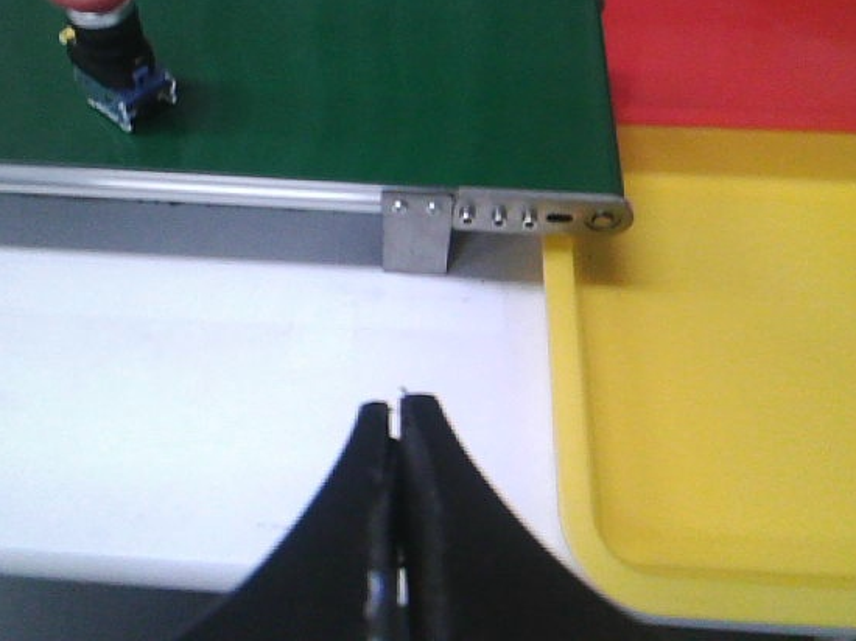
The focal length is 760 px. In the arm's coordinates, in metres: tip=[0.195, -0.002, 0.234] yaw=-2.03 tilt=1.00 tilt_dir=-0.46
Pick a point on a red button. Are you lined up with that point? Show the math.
Red button: pixel (106, 38)
Spot straight below the gripper: below the picture
Offset right in the picture ≈ -0.127 m
Offset up in the picture ≈ 0.228 m
Picture right, in the arm's axes = (cos(yaw), sin(yaw)) = (cos(-2.03), sin(-2.03)) = (-0.443, -0.896)
Picture up, in the arm's axes = (-sin(yaw), cos(yaw)) = (0.896, -0.443)
Move = offset right · picture right + offset up · picture up = -0.127 · (-0.443, -0.896) + 0.228 · (0.896, -0.443) = (0.261, 0.013) m
Goal = tip + move = (0.195, -0.002) + (0.261, 0.013) = (0.456, 0.011) m
Distance to move = √(0.261² + 0.013²) = 0.261 m
Lined up (within 0.02 m)? 0.261 ≥ 0.02, so no
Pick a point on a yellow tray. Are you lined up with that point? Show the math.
Yellow tray: pixel (740, 409)
Spot straight below the gripper: below the picture
Offset right in the picture ≈ 0.153 m
Offset up in the picture ≈ 0.107 m
Picture right, in the arm's axes = (cos(yaw), sin(yaw)) = (cos(-2.03), sin(-2.03)) = (-0.443, -0.896)
Picture up, in the arm's axes = (-sin(yaw), cos(yaw)) = (0.896, -0.443)
Move = offset right · picture right + offset up · picture up = 0.153 · (-0.443, -0.896) + 0.107 · (0.896, -0.443) = (0.028, -0.184) m
Goal = tip + move = (0.195, -0.002) + (0.028, -0.184) = (0.223, -0.186) m
Distance to move = √(0.028² + (-0.184)²) = 0.186 m
Lined up (within 0.02 m)? 0.186 ≥ 0.02, so no
